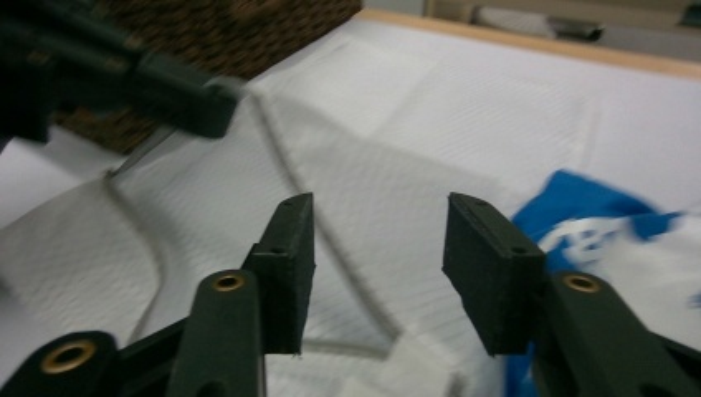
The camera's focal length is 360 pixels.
The camera sees the garment seen at (x=596, y=224) at a depth of 16.2 cm.
From the viewpoint of this photo, pixel (x=331, y=207) is 23.7 cm away.
Pixel (x=313, y=141) lies at roughly 28.6 cm from the camera.
